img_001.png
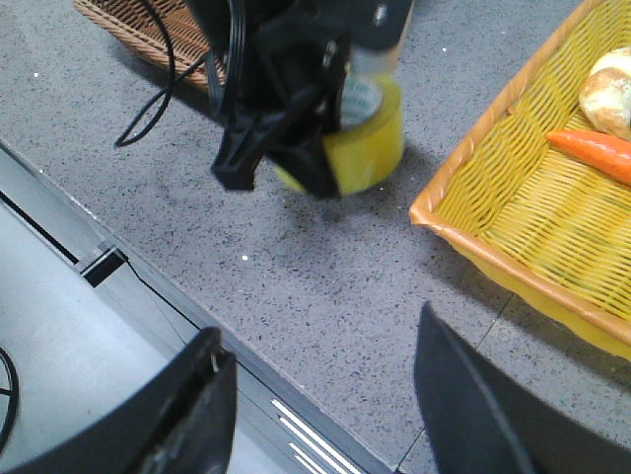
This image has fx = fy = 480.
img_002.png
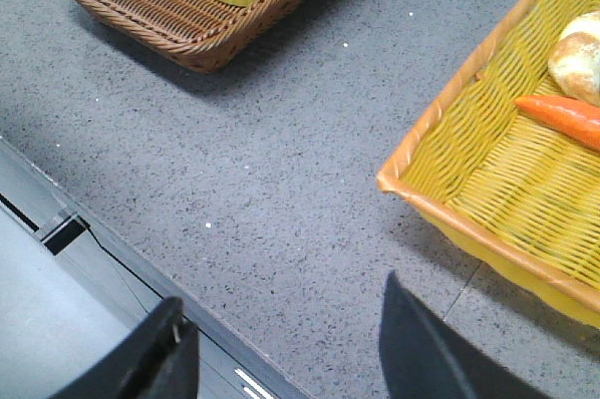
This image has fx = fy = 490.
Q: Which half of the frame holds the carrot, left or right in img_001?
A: right
